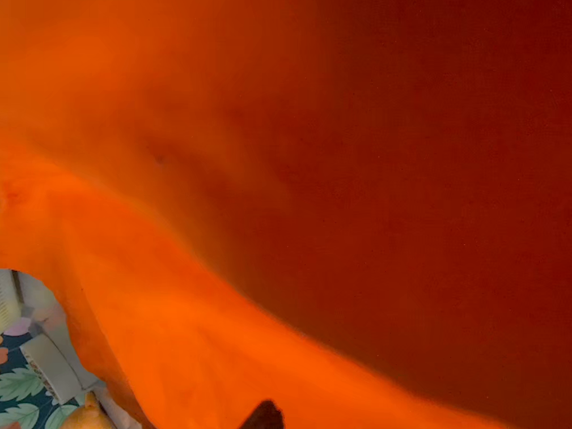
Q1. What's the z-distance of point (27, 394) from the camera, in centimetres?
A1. Its depth is about 78.9 cm.

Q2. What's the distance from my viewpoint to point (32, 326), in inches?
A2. The camera is 26.5 in from point (32, 326).

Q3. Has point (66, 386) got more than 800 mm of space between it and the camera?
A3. No

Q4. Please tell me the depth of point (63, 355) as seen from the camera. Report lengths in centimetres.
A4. Its depth is about 59.9 cm.

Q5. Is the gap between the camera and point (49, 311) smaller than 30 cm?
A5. No

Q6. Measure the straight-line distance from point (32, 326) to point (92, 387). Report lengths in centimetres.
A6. I'd say 15.8 cm.

